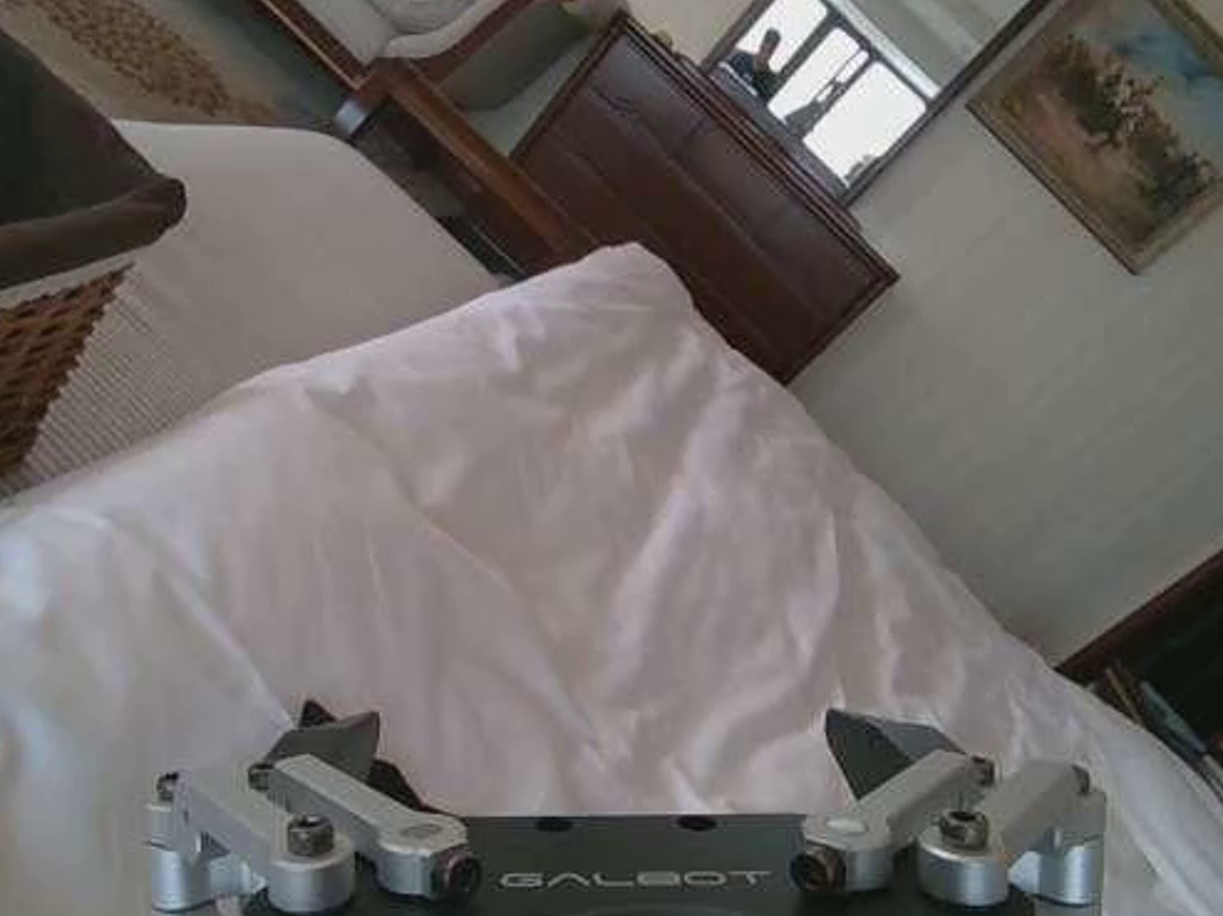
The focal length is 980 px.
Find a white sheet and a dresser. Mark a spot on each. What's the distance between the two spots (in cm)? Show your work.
White sheet: pixel (529, 525), depth ≈ 66.0 cm
Dresser: pixel (643, 152), depth ≈ 299.0 cm
Difference in the image plane ≈ 113.7 cm
Depth difference = 299.0 − 66.0 = 233.0 cm
Total distance = √(difference in the image plane² + depth difference²) = √(113.7² + 233.0²) = 259.3 cm
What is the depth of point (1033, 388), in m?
3.405
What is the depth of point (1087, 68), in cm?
305.1
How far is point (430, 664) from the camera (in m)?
0.468
